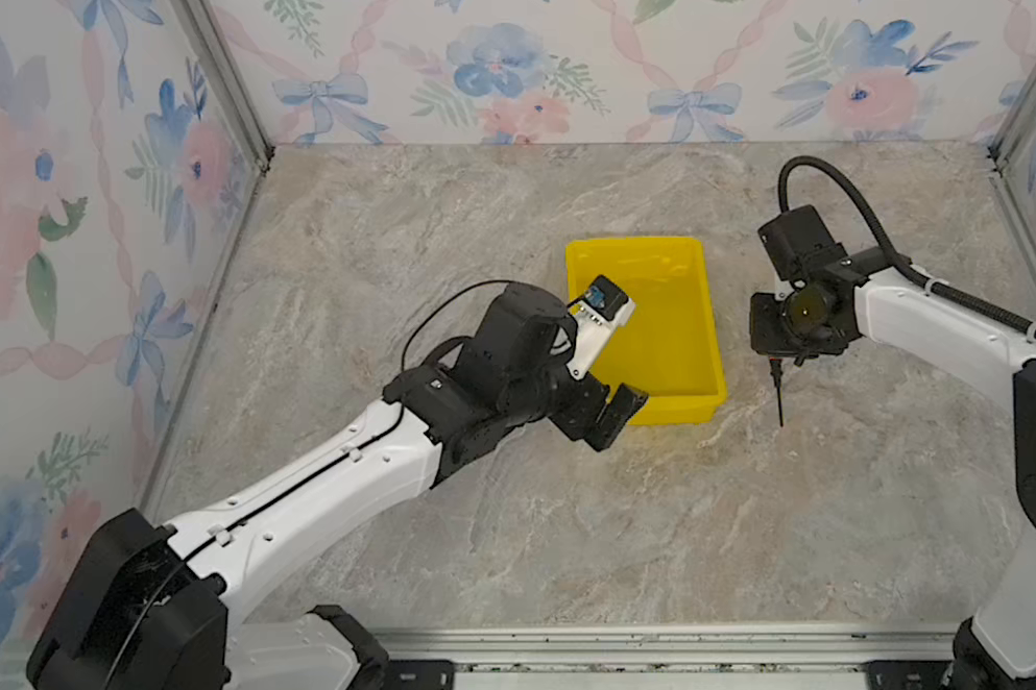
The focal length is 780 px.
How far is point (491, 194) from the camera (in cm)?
117.4
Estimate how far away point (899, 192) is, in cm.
117.3
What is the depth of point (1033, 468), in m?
0.512
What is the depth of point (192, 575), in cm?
42.8
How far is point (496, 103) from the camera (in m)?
1.192
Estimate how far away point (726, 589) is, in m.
0.827
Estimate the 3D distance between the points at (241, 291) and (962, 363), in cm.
89.6
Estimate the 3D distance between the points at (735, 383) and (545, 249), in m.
0.323
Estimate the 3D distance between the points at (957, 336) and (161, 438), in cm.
92.5
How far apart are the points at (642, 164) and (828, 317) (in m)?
0.548
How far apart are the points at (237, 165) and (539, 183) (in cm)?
47.8
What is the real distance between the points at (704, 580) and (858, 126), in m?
0.739
